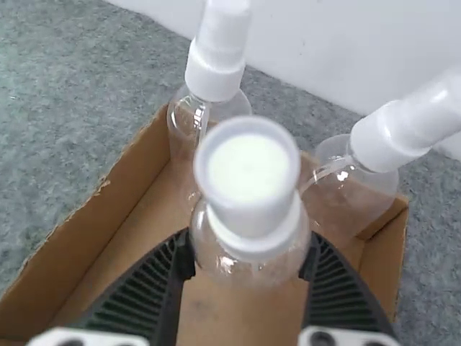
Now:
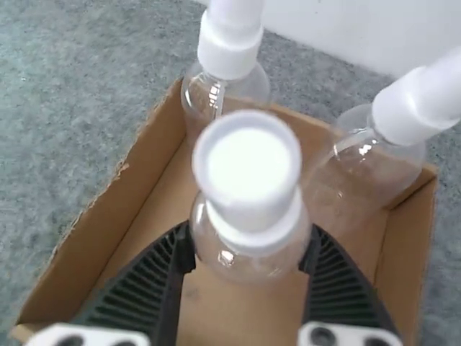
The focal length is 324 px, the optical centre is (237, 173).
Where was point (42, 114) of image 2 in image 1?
[28, 131]
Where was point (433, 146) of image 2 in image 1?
[406, 182]
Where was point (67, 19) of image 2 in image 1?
[62, 45]
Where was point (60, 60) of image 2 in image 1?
[52, 82]
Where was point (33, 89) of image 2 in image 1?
[21, 107]
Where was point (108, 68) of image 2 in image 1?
[98, 92]
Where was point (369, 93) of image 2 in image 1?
[348, 129]
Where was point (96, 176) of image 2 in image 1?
[76, 195]
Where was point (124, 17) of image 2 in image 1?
[119, 48]
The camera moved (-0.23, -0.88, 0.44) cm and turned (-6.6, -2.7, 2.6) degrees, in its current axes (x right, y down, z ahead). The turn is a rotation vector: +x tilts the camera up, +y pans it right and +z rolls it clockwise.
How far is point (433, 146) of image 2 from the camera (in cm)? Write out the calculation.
Match in image 1: (406, 182)
Lens distortion: small
Without the rotation = (406, 182) rotated by (6.6, 2.7, -2.6) degrees = (426, 136)
Shift in y = 136 − 146 = -10 px
Pixels from centre = 136 − 173 = -37 px
Depth = (focal length × move down − pixels from centre × move ahead) ÷ shift = (324 × (-0.88) − (-37) × 0.44) ÷ (-10) = (-285.12 − (-16.28)) ÷ (-10) = -268.84 ÷ (-10) = 26.9 cm
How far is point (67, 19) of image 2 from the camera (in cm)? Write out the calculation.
Match in image 1: (62, 45)
Lens distortion: small
Without the rotation = (62, 45) rotated by (6.6, 2.7, -2.6) degrees = (66, 12)
Shift in y = 12 − 19 = -7 px, too small to triangulate
Depth ≈ 30.1 cm
